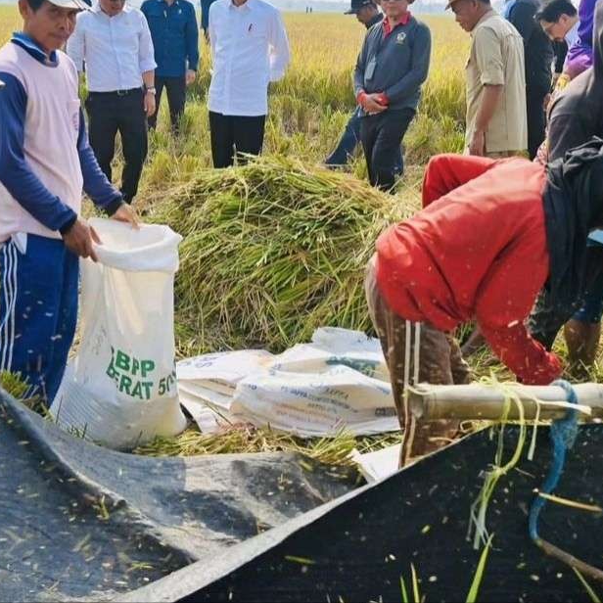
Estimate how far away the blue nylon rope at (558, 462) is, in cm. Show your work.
Opposite edges: (571, 383), (538, 542)
Physical size ~ 26.9 cm
Size in the image = sqrt((571 - 538)**2 + (542 - 383)**2) = 162 px
Focal length ~ 970 px
Distance = focal length * physical size / size in the image = 970 * 26.9 / 162 = 161.1 cm
